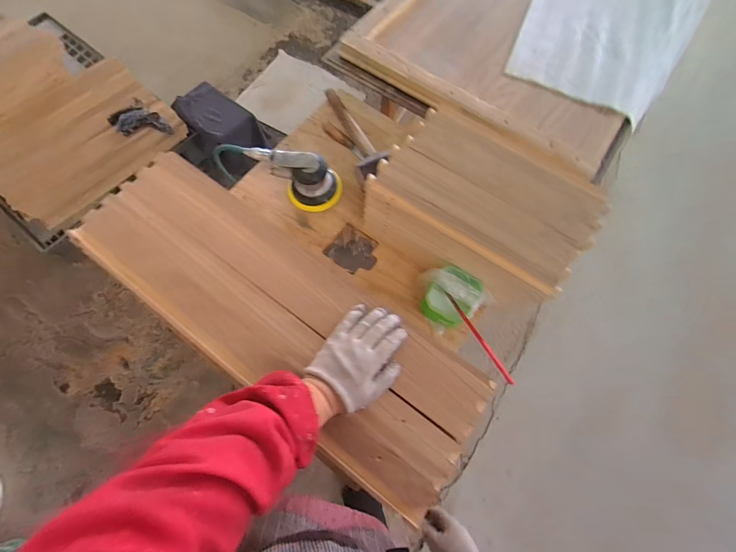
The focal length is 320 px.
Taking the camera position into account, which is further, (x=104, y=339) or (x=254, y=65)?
(x=254, y=65)

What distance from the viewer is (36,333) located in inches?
56.66

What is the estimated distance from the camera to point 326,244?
2.242ft

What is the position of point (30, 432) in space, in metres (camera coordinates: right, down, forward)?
(-1.380, 0.640, 1.303)

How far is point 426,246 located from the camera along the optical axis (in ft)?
1.957

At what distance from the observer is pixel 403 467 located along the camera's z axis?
416 millimetres

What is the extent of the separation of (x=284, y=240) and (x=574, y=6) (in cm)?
122.8

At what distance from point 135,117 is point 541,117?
1581 millimetres

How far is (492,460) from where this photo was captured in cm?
124.0

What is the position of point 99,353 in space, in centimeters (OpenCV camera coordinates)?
(-118.6, 34.2, 140.7)

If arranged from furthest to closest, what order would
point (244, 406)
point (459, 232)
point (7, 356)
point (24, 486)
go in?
point (7, 356) > point (24, 486) > point (459, 232) > point (244, 406)

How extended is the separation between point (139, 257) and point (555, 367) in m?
1.618

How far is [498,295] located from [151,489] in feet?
1.725

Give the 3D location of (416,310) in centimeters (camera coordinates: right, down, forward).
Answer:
(9.7, 6.9, 63.2)

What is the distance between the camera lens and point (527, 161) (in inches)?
22.64

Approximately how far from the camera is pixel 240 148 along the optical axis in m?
0.690

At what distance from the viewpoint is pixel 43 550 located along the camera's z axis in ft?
0.593

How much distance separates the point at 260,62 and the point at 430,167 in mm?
2192

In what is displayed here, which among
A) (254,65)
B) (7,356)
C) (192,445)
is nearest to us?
(192,445)

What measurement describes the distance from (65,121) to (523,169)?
187.9cm

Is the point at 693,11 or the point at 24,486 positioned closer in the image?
the point at 693,11

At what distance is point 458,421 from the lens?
43.9 cm
